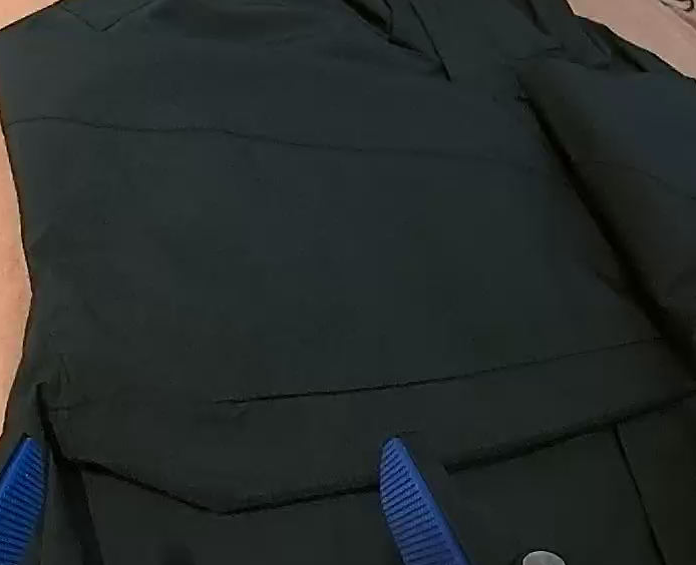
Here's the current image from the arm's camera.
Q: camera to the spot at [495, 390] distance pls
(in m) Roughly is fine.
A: 0.25 m
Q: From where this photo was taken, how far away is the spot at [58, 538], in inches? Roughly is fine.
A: 7 in
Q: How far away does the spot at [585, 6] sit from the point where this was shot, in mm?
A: 500 mm
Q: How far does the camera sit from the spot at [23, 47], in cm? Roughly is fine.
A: 28 cm
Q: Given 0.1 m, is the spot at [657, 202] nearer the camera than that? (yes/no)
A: No
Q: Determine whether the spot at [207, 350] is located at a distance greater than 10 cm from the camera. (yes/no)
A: Yes
